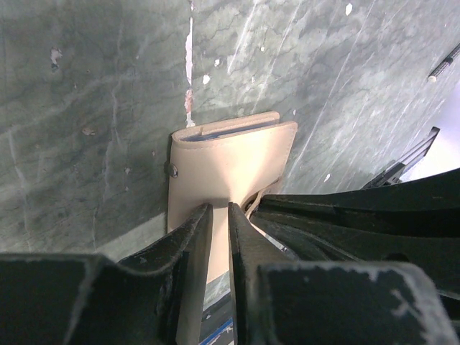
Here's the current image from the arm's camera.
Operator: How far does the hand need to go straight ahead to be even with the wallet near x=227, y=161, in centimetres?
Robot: Around 1 cm forward.
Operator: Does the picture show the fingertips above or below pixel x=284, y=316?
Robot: In the picture, the fingertips are above pixel x=284, y=316.
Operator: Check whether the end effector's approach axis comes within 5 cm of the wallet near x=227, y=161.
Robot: yep
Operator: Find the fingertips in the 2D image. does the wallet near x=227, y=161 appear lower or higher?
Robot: In the 2D image, the wallet near x=227, y=161 appears higher than the fingertips.
